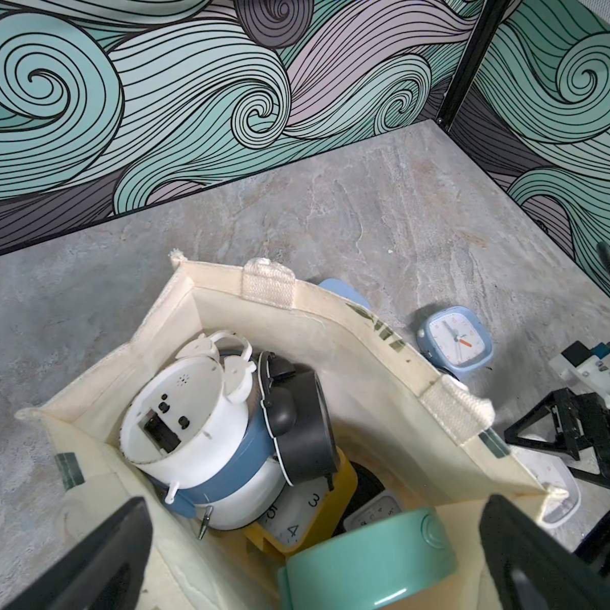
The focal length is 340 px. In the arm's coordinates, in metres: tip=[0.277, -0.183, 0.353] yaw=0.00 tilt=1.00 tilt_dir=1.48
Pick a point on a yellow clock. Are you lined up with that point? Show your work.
Yellow clock: pixel (300, 519)
Where the gripper would land if it went straight down: (281, 517)
Offset right in the picture ~ 0.017 m
Offset up in the picture ~ -0.001 m
Picture right, in the arm's axes = (cos(yaw), sin(yaw)) = (cos(0.00), sin(0.00)) = (1.000, 0.000)
Picture up, in the arm's axes = (-sin(yaw), cos(yaw)) = (0.000, 1.000)
Move = offset right * picture right + offset up * picture up = 0.017 * (1.000, 0.000) + (-0.001) * (0.000, 1.000) = (0.017, -0.001) m
New position = tip + move = (0.277, -0.183) + (0.017, -0.001) = (0.294, -0.184) m
Distance to move = sqrt(0.017**2 + (-0.001)**2) = 0.017 m
Lined up (within 0.02 m)? 0.017 < 0.02, so yes
